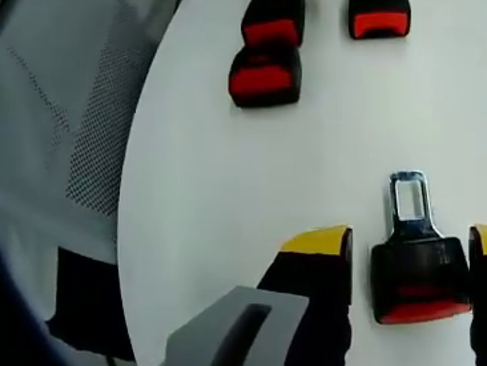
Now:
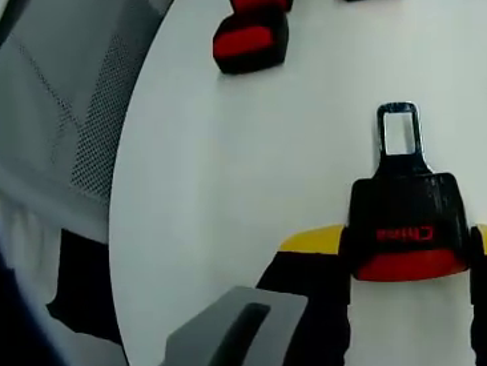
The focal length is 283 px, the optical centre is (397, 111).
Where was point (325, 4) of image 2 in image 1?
[332, 38]
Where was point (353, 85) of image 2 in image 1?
[364, 128]
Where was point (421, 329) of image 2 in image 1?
[425, 337]
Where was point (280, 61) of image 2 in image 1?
[294, 100]
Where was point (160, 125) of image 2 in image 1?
[171, 151]
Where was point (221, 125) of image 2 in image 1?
[238, 158]
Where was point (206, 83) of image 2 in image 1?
[218, 112]
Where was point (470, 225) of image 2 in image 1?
[464, 253]
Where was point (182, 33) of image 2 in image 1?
[187, 54]
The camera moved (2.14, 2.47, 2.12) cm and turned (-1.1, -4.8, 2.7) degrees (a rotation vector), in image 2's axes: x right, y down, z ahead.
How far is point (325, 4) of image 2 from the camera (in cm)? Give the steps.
Match in image 1: (332, 38)
Lens distortion: too large to triangulate
Depth ≈ 21.9 cm
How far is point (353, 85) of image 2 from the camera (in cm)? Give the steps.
Match in image 1: (364, 128)
Lens distortion: small
Corrected for the turn = (364, 128) rotated by (1.1, 4.8, -2.7) degrees = (389, 123)
Disparity in y = 123 − 85 = 38 px
Pixels from centre = 123 − 111 = 12 px
Depth = (focal length × move down − pixels from centre × move ahead) ÷ disparity = (283 × 2.47 − 12 × 2.12) ÷ 38 = (699.01 − 25.44) ÷ 38 = 673.57 ÷ 38 = 17.7 cm
